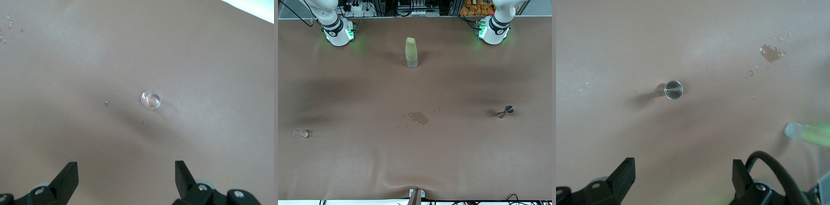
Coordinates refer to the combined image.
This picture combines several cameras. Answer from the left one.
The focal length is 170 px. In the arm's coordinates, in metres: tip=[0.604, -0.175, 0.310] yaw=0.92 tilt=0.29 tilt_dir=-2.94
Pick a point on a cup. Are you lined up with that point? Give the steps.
Cup: at (150, 101)
Where the gripper would land: (158, 131)
Offset right in the image: about -0.019 m
Offset up in the image: about 0.090 m
Image right, in the arm's axes = (cos(yaw), sin(yaw)) = (cos(0.92), sin(0.92)) = (0.606, 0.796)
Image up, in the arm's axes = (-sin(yaw), cos(yaw)) = (-0.796, 0.606)
Move = offset right * image right + offset up * image up = -0.019 * (0.606, 0.796) + 0.090 * (-0.796, 0.606) = (-0.083, 0.039) m
Target = tip + move = (0.604, -0.175) + (-0.083, 0.039) = (0.521, -0.136) m
Distance to move = sqrt((-0.083)^2 + 0.039^2) = 0.092 m
Lined up (within 0.02 m)? 0.092 >= 0.02, so no
